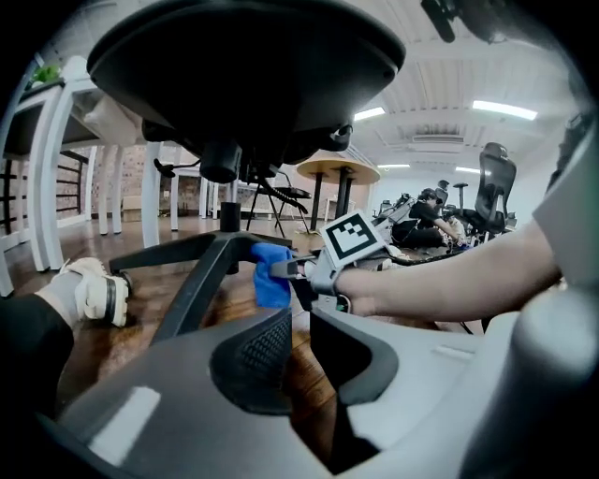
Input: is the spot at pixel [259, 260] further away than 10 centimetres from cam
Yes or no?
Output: Yes
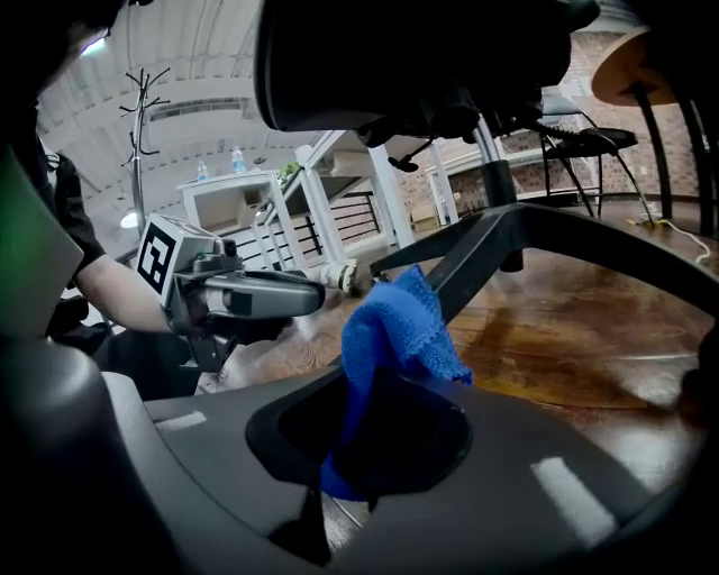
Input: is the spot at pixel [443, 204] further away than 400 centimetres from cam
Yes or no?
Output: No
